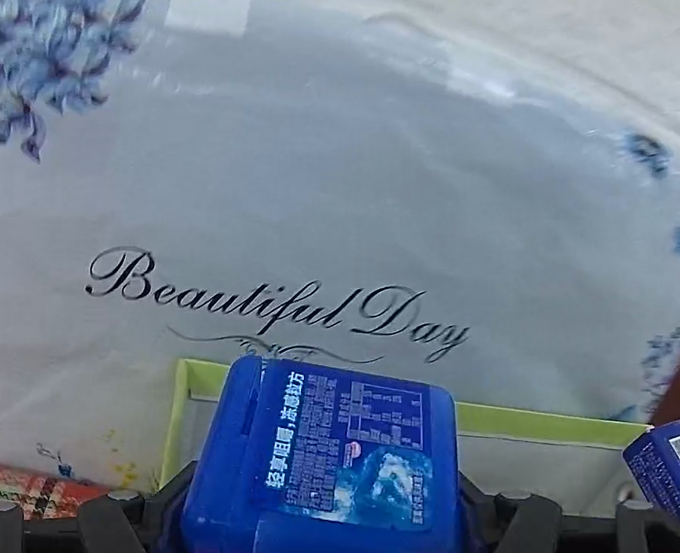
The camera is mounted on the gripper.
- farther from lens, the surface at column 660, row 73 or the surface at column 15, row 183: the surface at column 660, row 73
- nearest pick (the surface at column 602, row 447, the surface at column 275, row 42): the surface at column 275, row 42
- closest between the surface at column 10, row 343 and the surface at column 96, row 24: the surface at column 96, row 24
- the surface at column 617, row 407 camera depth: 0.300 m
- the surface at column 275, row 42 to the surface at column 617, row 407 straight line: 0.272 m
